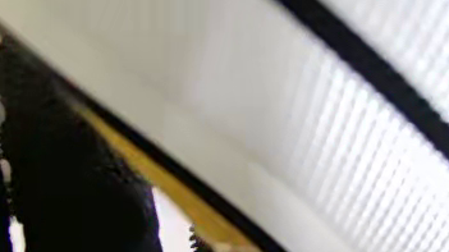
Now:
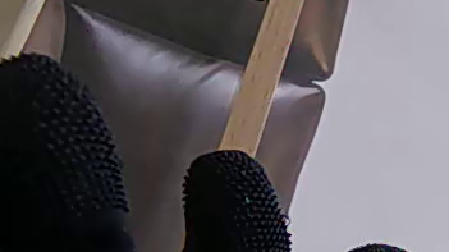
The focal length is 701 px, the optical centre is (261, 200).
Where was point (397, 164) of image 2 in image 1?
hidden
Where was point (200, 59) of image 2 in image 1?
out of view
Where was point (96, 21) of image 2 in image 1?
out of view
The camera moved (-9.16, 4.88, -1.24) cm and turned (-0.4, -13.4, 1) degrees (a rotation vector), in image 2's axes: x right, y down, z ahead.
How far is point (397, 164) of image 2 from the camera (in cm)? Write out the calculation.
Same point in image 1: hidden, so can't triangulate
Depth: about 51.1 cm
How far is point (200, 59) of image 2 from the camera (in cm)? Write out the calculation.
Same point in image 1: out of view, so can't triangulate
Depth: about 52.8 cm
